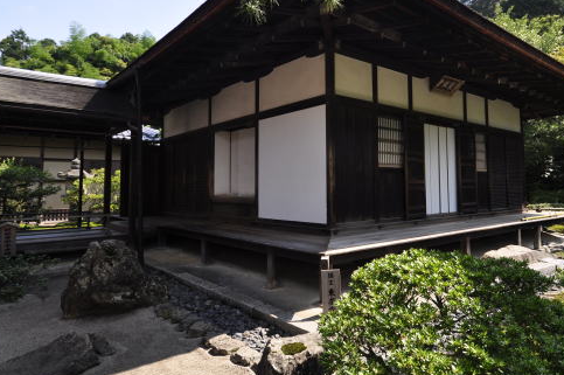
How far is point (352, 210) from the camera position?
234 inches

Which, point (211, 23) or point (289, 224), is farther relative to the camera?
point (289, 224)

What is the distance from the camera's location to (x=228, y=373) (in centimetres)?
366

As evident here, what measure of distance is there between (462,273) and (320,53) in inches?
164

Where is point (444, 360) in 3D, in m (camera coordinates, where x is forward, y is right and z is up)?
(2.03, 0.88, -0.92)

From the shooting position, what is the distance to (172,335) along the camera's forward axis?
4.58 metres

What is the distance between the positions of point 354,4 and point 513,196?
24.3 ft

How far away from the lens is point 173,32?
594 cm

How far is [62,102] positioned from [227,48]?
371 centimetres

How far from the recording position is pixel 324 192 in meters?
5.70

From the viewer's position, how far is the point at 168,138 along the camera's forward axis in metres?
10.9

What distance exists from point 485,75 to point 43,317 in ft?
27.7

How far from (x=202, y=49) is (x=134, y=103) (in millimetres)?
3347

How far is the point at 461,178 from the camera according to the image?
7.83 meters

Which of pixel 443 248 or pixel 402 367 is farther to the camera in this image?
pixel 443 248

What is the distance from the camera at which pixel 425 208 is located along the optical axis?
700 cm

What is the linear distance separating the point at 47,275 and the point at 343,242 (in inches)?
206

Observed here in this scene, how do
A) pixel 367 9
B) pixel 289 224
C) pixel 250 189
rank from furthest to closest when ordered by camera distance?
pixel 250 189
pixel 289 224
pixel 367 9

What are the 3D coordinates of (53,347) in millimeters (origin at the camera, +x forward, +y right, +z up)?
(3979, -2085, -1449)

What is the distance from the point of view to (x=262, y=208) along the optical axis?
697cm

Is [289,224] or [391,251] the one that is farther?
[289,224]

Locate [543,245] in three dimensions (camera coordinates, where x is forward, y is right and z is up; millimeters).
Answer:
(8746, 6455, -1428)

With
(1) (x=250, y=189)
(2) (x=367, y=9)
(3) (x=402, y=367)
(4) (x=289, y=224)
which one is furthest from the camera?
(1) (x=250, y=189)
